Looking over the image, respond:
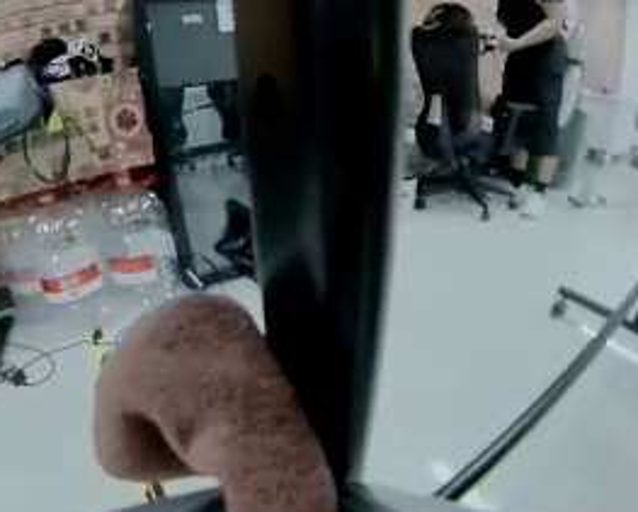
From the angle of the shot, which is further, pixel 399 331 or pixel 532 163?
pixel 532 163

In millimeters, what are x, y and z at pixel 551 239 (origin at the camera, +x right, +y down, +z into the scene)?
(1171, -109, 1732)

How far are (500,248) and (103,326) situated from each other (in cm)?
166.0

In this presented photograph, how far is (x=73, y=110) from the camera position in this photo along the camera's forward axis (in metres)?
0.895

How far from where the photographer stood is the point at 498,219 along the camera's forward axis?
6.371 ft

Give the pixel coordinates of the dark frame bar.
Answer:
(306, 57)

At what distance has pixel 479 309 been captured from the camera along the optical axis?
1.183m

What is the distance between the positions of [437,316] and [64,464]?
1.119 metres

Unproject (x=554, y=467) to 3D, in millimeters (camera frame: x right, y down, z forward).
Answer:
(518, 431, 647)

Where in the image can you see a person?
(530, 8)

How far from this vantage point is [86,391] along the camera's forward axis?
32.71 inches

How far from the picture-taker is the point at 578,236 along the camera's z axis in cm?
177.9

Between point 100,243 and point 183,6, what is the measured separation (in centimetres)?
77.8

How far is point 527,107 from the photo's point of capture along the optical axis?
68.80 inches

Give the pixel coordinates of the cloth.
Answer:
(246, 493)

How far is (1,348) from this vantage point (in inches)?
37.52

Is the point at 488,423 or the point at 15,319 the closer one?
the point at 488,423

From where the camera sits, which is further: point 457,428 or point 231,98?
point 231,98

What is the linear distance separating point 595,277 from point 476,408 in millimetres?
1017

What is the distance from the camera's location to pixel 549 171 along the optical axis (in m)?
2.069
